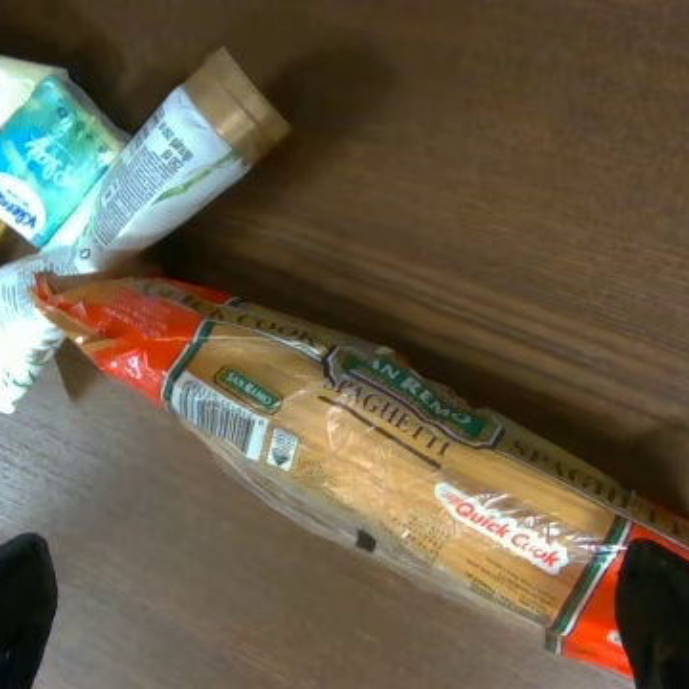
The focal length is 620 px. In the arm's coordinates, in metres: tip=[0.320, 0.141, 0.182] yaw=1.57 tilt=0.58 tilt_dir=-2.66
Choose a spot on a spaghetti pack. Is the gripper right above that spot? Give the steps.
Spaghetti pack: pixel (385, 469)
Going straight down, the gripper lands at: (441, 467)
Error right in the image ≈ -0.021 m
Error up in the image ≈ -0.001 m
Image right, in the arm's axes = (cos(yaw), sin(yaw)) = (cos(1.57), sin(1.57)) = (0.001, 1.000)
Image up, in the arm's axes = (-sin(yaw), cos(yaw)) = (-1.000, 0.001)
Move = error right · image right + error up · image up = -0.021 · (0.001, 1.000) + (-0.001) · (-1.000, 0.001) = (0.001, -0.021) m
Goal = tip + move = (0.320, 0.141) + (0.001, -0.021) = (0.321, 0.120) m
Distance to move = √(0.001² + (-0.021)²) = 0.021 m
Lined up (within 0.02 m)? 0.021 ≥ 0.02, so no
